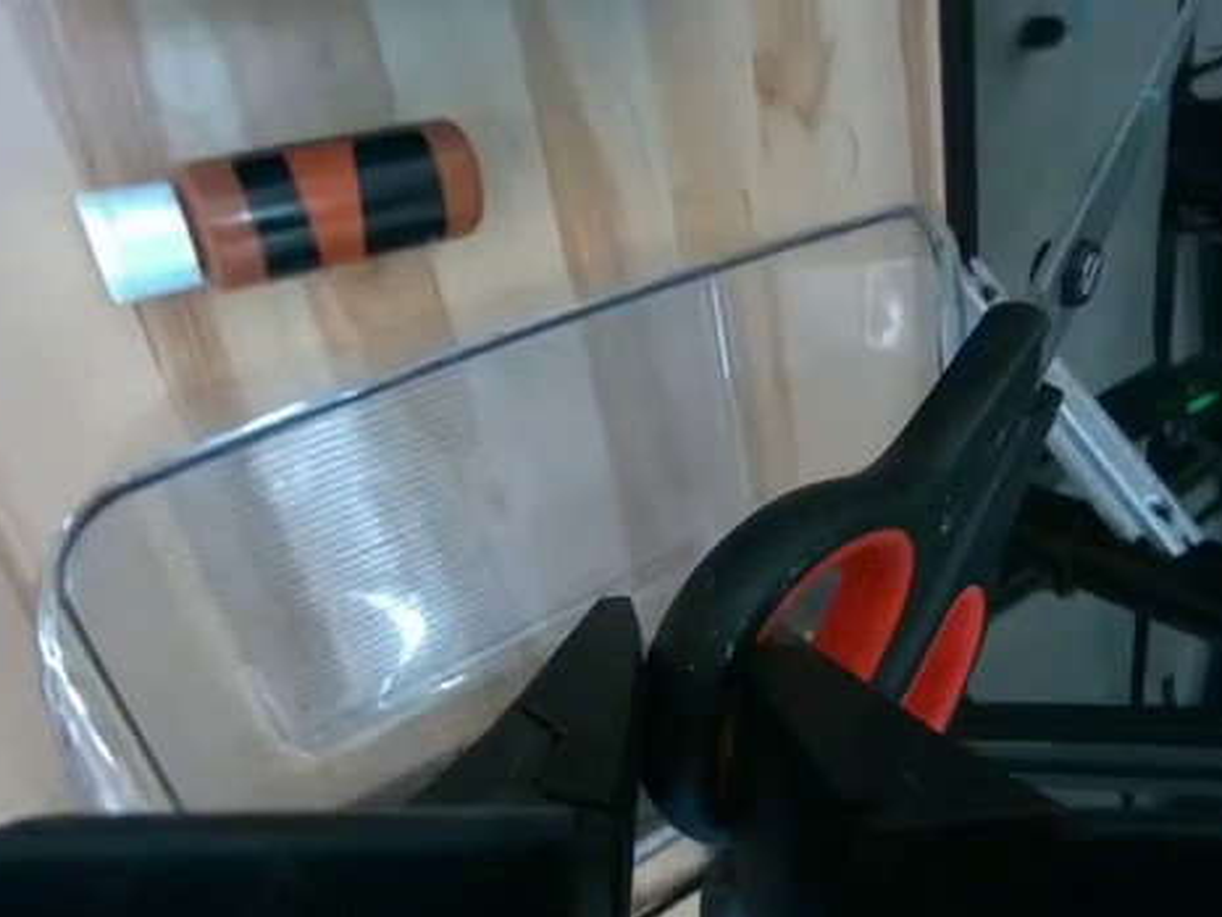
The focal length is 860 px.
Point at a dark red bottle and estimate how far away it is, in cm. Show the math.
Position in the image: (287, 203)
Edges: (92, 247), (479, 176)
Size in pixels = √((479 - 92)² + (247 - 176)²) = 393 px
Physical size ≈ 9.8 cm
Depth = focal length × physical size / size in pixels = 860 × 9.8 / 393 = 21.4 cm
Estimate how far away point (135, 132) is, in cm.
21.9
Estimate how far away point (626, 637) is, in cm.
9.2
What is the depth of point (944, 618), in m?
0.120
